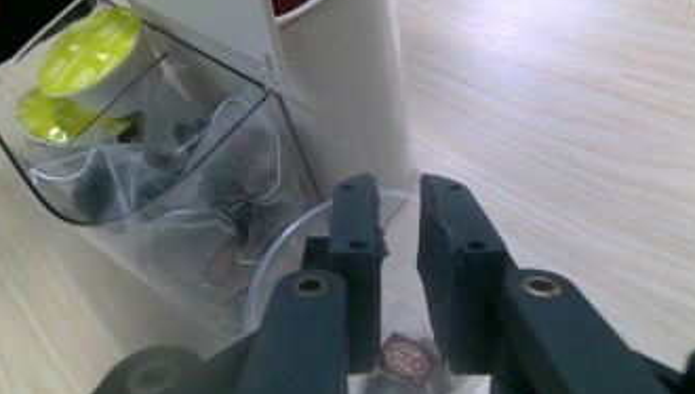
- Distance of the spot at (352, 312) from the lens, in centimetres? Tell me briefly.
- The distance from the camera to the spot at (352, 312) is 8.0 centimetres.
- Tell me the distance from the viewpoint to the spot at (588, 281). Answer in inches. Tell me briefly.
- Looking through the camera, the spot at (588, 281) is about 8.1 inches away.
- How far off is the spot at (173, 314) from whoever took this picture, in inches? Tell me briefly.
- The spot at (173, 314) is at a depth of 9.6 inches.
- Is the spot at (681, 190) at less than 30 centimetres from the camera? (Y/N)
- Y
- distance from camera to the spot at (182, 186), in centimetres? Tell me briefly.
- Looking through the camera, the spot at (182, 186) is about 15.7 centimetres away.
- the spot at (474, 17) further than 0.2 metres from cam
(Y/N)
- Y
